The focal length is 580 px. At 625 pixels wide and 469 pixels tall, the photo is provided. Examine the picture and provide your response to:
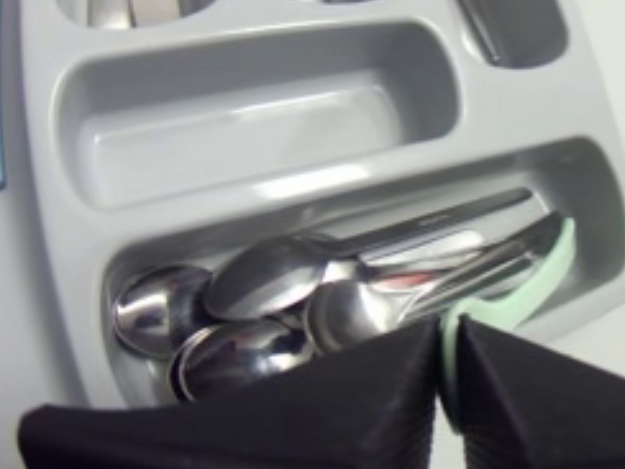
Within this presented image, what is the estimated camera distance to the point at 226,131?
193 millimetres

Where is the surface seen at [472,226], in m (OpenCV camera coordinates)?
(0.061, -0.003, 0.217)

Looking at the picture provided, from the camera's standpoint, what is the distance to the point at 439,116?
194mm

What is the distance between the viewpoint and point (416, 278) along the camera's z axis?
0.196 m

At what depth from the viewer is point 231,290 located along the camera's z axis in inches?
6.95

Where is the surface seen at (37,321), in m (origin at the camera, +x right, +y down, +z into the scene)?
(-0.090, 0.029, 0.172)

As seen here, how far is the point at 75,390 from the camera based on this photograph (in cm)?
17.1

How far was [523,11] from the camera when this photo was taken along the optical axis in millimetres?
220

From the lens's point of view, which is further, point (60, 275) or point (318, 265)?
point (318, 265)

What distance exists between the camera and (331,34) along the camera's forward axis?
0.179 metres

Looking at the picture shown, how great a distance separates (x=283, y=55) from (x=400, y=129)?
54 mm

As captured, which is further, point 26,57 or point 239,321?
point 239,321

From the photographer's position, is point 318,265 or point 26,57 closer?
point 26,57

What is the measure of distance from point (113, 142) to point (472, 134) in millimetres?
117

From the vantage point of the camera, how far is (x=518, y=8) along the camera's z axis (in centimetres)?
22.2

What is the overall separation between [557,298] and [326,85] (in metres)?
0.115

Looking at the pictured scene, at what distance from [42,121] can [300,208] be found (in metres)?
0.079

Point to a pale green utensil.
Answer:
[531, 270]
